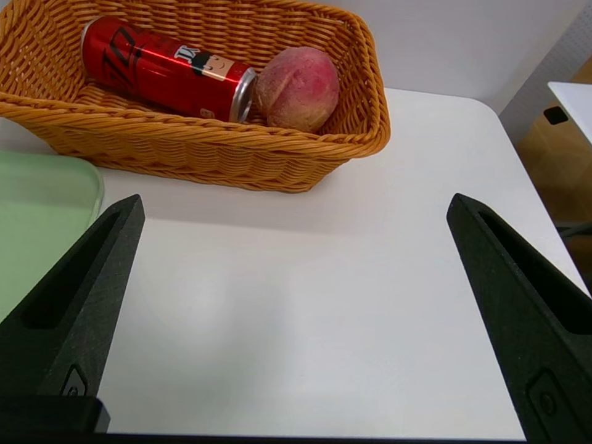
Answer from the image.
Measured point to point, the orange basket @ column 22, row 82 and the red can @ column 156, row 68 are 10.4 cm apart.
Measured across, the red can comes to 5.6 cm.
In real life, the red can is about 15.8 cm long.
